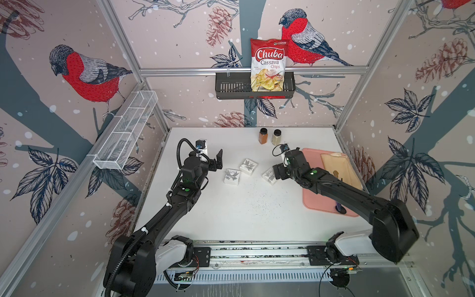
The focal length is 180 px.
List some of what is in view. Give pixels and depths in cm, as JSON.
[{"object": "orange spice jar", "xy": [263, 135], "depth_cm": 107.8}]
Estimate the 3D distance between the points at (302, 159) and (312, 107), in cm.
62.8
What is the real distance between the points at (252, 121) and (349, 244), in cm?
86.0
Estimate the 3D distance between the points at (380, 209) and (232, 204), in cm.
61.7
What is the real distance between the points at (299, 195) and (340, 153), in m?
0.391
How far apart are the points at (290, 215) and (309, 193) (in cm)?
15.1
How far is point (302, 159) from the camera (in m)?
0.656
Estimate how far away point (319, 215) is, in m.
0.863
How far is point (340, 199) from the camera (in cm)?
63.8
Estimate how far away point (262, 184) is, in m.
0.968
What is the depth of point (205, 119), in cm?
122.3
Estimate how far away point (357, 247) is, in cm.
55.7
